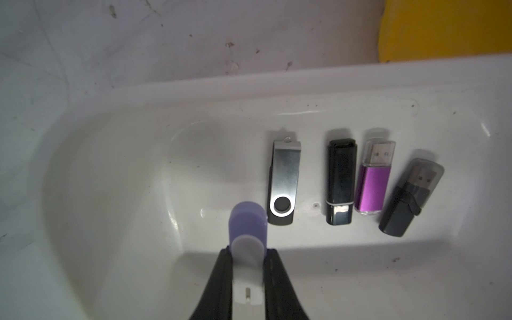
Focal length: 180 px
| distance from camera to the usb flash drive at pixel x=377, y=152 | 11.3cm |
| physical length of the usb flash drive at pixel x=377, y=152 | 5.0cm |
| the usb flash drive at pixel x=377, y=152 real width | 1.8cm |
